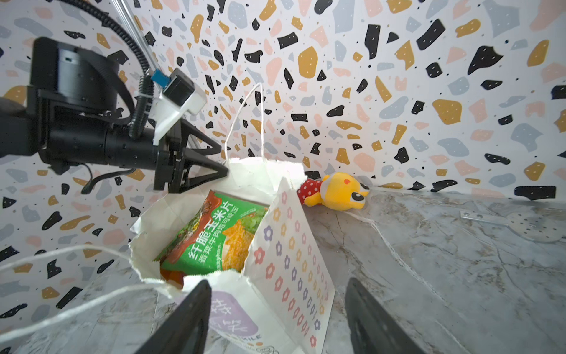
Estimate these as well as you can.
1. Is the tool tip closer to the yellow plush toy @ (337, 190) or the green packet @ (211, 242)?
The green packet.
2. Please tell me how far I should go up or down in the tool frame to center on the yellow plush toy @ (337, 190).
6.1 inches down.
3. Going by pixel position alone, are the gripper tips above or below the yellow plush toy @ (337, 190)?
Below.
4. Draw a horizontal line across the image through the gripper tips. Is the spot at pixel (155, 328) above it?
No.
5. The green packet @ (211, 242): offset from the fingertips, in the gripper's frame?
3.1 inches left, 3.3 inches down and 4.6 inches forward.
